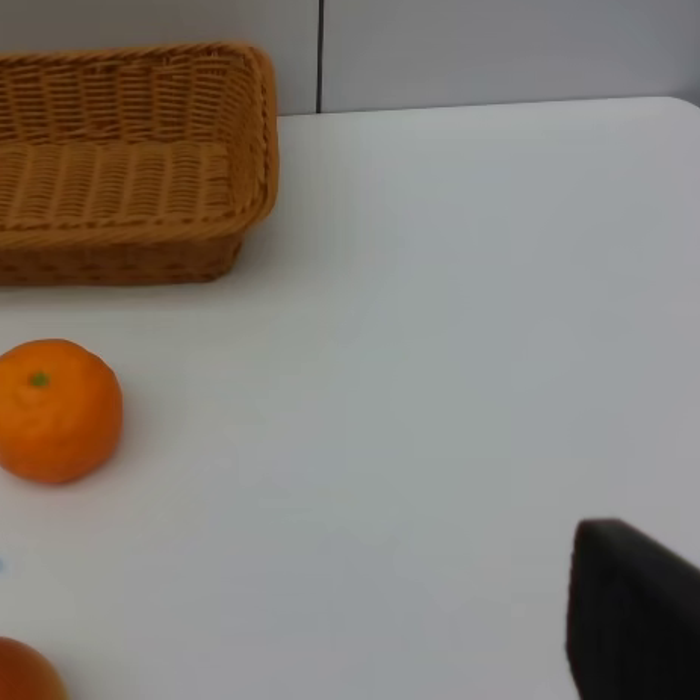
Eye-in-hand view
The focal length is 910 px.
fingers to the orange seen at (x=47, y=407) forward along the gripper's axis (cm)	27.9
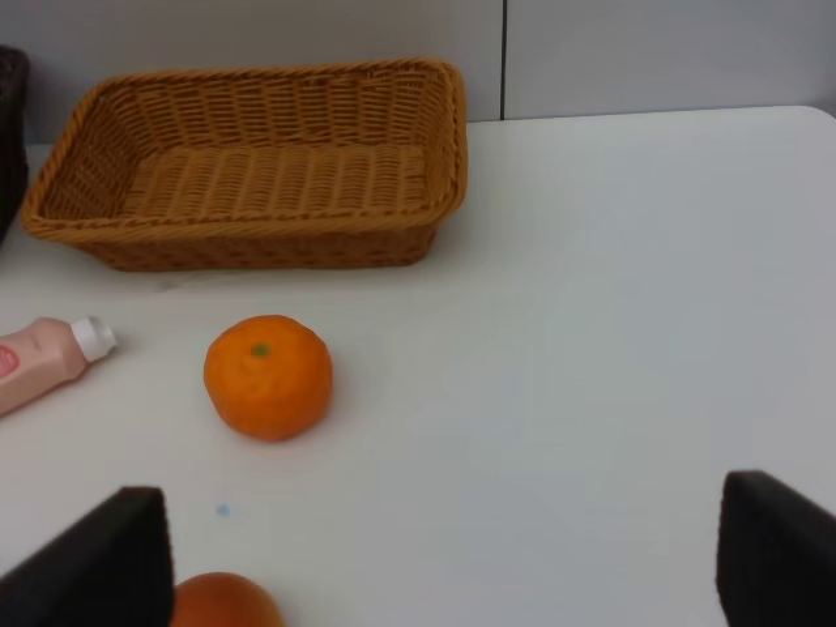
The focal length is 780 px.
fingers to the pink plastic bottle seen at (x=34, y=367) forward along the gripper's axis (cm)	32.5
